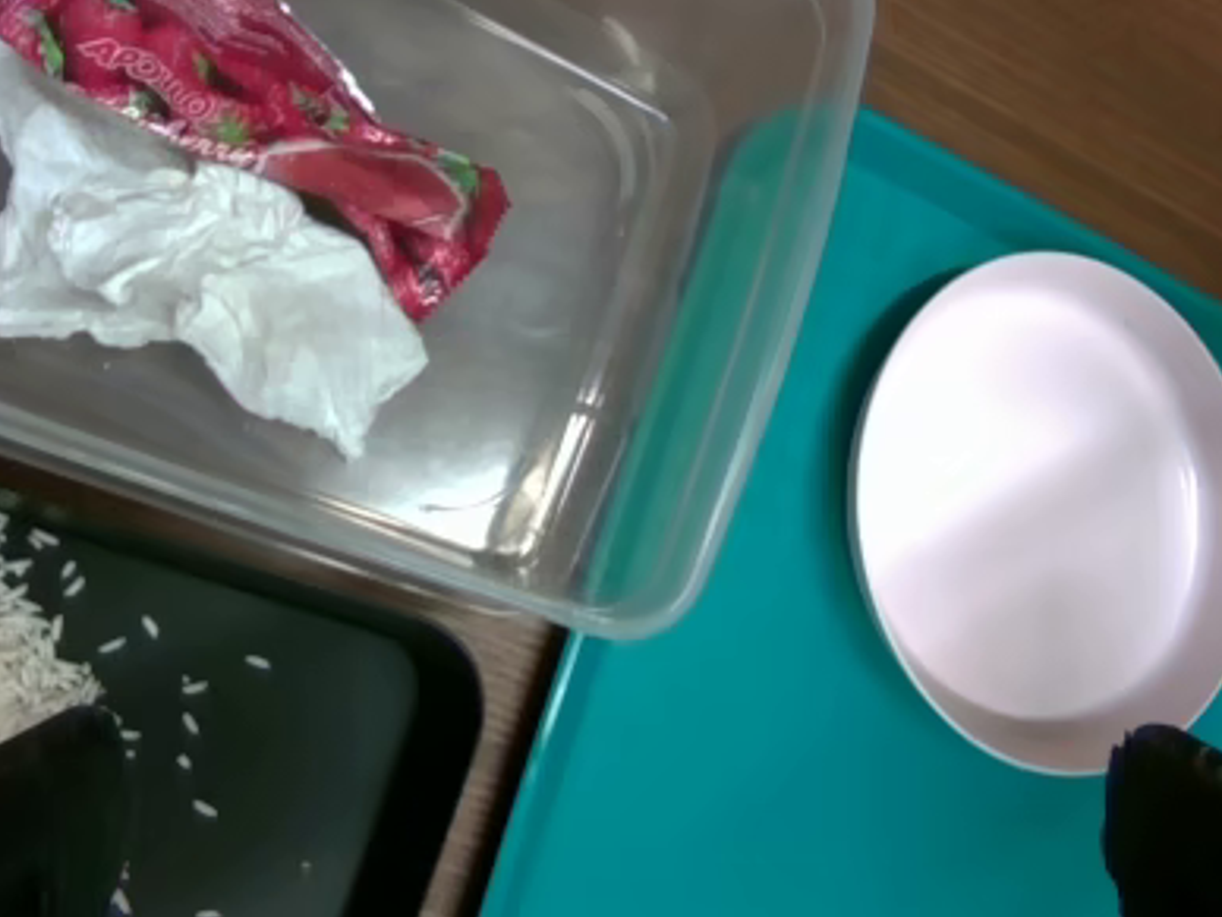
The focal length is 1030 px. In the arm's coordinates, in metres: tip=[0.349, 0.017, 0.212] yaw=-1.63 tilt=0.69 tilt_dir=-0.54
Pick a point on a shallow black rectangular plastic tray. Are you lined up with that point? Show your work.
Shallow black rectangular plastic tray: at (329, 751)
Where the gripper would land if lowered straight down: (347, 618)
Gap right in the picture ≈ -0.004 m
Gap up in the picture ≈ -0.037 m
Picture right, in the arm's axes = (cos(yaw), sin(yaw)) = (cos(-1.63), sin(-1.63)) = (-0.059, -0.998)
Picture up, in the arm's axes = (-sin(yaw), cos(yaw)) = (0.998, -0.059)
Move = gap right · picture right + gap up · picture up = -0.004 · (-0.059, -0.998) + (-0.037) · (0.998, -0.059) = (-0.037, 0.006) m
Target = tip + move = (0.349, 0.017) + (-0.037, 0.006) = (0.312, 0.023) m
Distance to move = √((-0.037)² + 0.006²) = 0.037 m
Lined up (within 0.02 m)? 0.037 ≥ 0.02, so no
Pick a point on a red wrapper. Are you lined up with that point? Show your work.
Red wrapper: at (127, 11)
Where the gripper would land if lowered straight down: (347, 618)
Gap right in the picture ≈ -0.066 m
Gap up in the picture ≈ 0.151 m
Picture right, in the arm's axes = (cos(yaw), sin(yaw)) = (cos(-1.63), sin(-1.63)) = (-0.059, -0.998)
Picture up, in the arm's axes = (-sin(yaw), cos(yaw)) = (0.998, -0.059)
Move = gap right · picture right + gap up · picture up = -0.066 · (-0.059, -0.998) + 0.151 · (0.998, -0.059) = (0.155, 0.057) m
Target = tip + move = (0.349, 0.017) + (0.155, 0.057) = (0.504, 0.074) m
Distance to move = √(0.155² + 0.057²) = 0.165 m
Lined up (within 0.02 m)? 0.165 ≥ 0.02, so no
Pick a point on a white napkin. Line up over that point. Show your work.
White napkin: at (162, 247)
Where the gripper would land if lowered straight down: (347, 618)
Gap right in the picture ≈ -0.055 m
Gap up in the picture ≈ 0.095 m
Picture right, in the arm's axes = (cos(yaw), sin(yaw)) = (cos(-1.63), sin(-1.63)) = (-0.059, -0.998)
Picture up, in the arm's axes = (-sin(yaw), cos(yaw)) = (0.998, -0.059)
Move = gap right · picture right + gap up · picture up = -0.055 · (-0.059, -0.998) + 0.095 · (0.998, -0.059) = (0.098, 0.049) m
Target = tip + move = (0.349, 0.017) + (0.098, 0.049) = (0.447, 0.066) m
Distance to move = √(0.098² + 0.049²) = 0.110 m
Lined up before the move (within 0.02 m)? 0.110 ≥ 0.02, so no
